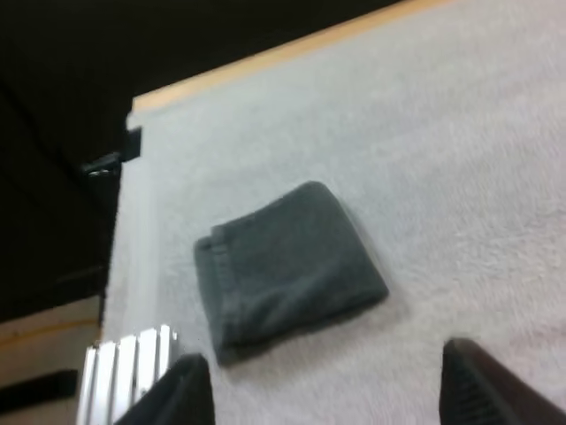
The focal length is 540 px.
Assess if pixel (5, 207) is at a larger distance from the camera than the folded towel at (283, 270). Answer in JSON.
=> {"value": true}
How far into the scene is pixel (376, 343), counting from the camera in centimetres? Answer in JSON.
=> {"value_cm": 39.9}
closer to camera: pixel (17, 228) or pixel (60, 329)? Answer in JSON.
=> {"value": "pixel (17, 228)"}
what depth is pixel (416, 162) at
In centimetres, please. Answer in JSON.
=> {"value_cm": 51.2}
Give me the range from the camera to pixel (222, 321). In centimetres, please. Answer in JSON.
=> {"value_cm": 42.8}
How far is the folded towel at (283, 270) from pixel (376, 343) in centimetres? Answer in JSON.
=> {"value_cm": 9.4}
